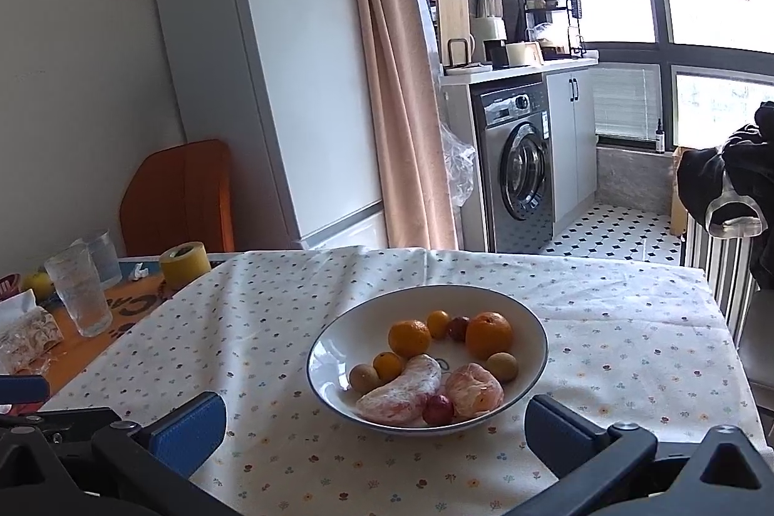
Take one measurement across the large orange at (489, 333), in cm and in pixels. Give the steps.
True size ≈ 4.3 cm
Edge pixels: (465, 343), (510, 326)
Size in pixels = sqrt((510 - 465)^2 + (343 - 326)^2) = 48 px
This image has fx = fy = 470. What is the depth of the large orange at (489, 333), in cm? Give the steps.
Depth = focal length * true size / size in pixels = 470 * 4.3 / 48 = 42.1 cm
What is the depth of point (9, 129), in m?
1.005
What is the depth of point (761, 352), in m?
0.732
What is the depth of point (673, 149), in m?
2.241
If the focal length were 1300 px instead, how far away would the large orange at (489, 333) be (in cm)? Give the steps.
Depth = focal length * true size / size in pixels = 1300 * 4.3 / 48 = 116.5 cm
